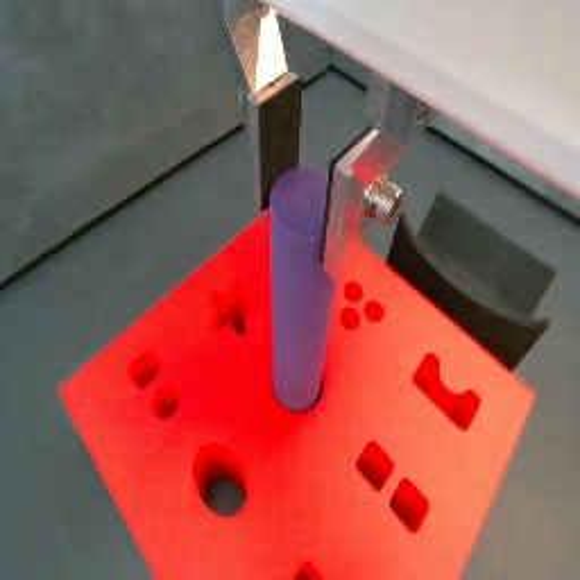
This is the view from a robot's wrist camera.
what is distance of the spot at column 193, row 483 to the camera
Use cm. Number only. 20.3
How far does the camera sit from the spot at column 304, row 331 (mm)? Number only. 182
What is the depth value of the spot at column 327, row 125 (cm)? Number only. 47.2
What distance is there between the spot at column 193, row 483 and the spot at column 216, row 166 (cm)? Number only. 29.2
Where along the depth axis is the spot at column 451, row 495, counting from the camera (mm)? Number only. 207
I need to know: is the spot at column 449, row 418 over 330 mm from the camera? Nope.
